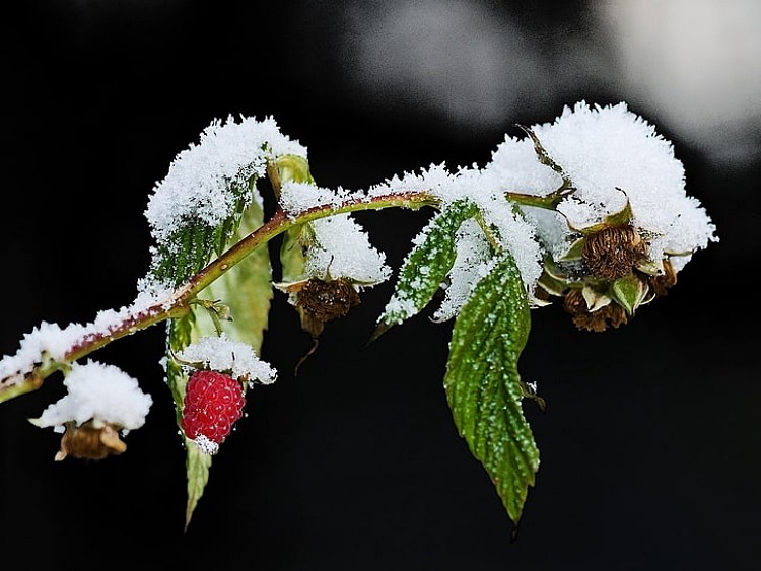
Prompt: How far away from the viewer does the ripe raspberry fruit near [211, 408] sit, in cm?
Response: Somewhere near 26.4 centimetres.

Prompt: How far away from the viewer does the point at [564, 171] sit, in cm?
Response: Somewhere near 25.9 centimetres.

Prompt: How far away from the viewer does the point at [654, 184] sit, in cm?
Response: Somewhere near 26.9 centimetres.

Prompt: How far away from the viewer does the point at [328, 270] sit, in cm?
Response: Somewhere near 27.9 centimetres.

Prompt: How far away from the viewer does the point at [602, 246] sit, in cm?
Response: Somewhere near 26.4 centimetres.

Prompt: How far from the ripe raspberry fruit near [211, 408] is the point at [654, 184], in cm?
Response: roughly 10.7 centimetres

